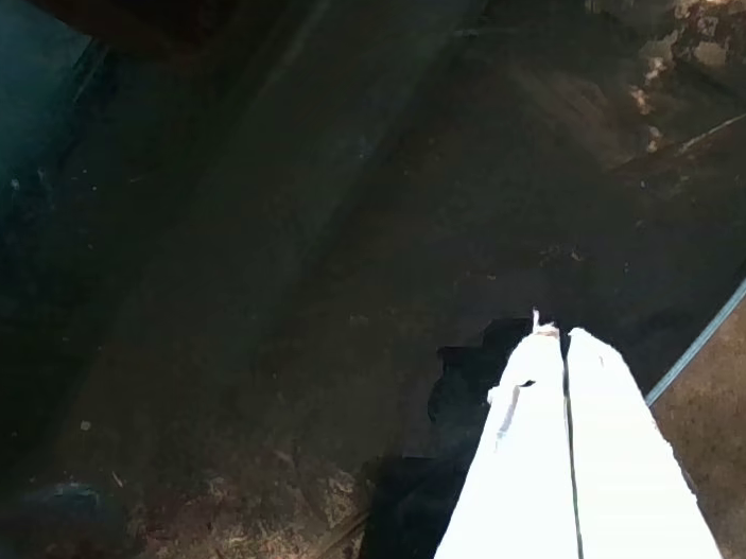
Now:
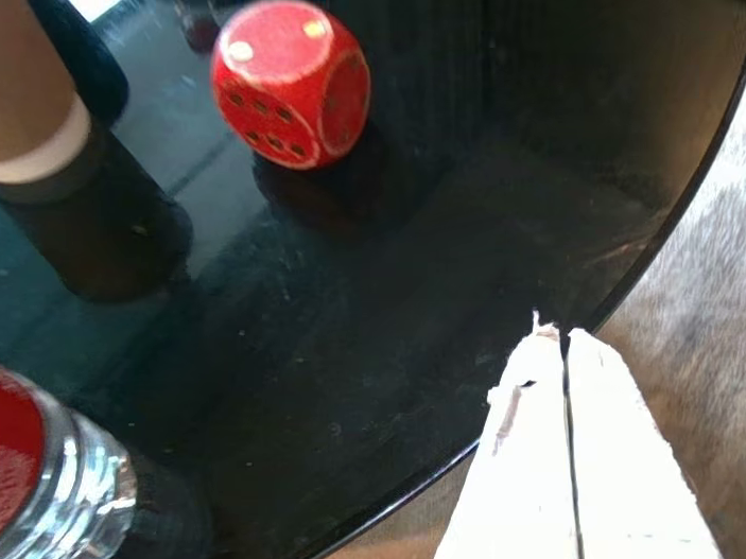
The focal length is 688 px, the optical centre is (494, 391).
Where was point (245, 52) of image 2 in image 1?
out of view
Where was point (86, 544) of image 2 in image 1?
out of view
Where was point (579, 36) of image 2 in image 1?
out of view
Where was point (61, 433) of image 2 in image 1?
out of view
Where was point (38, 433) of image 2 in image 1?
out of view
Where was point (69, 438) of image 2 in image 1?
out of view
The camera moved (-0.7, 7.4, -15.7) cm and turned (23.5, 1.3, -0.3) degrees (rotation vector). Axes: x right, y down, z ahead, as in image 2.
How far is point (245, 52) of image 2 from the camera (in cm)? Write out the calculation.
In image 1: out of view, so can't triangulate
Estimated depth ≈ 27.5 cm
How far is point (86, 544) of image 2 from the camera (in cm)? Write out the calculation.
In image 1: out of view, so can't triangulate
Estimated depth ≈ 22.1 cm
